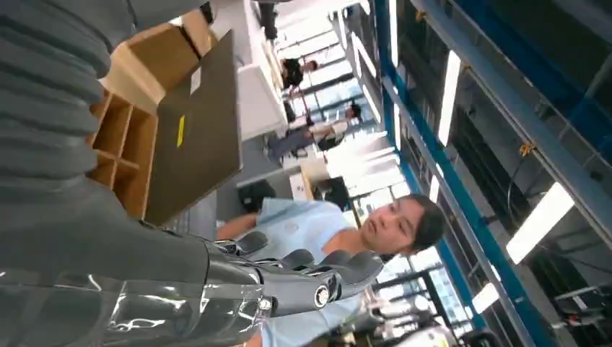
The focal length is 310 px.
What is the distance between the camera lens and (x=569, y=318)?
1.43 metres
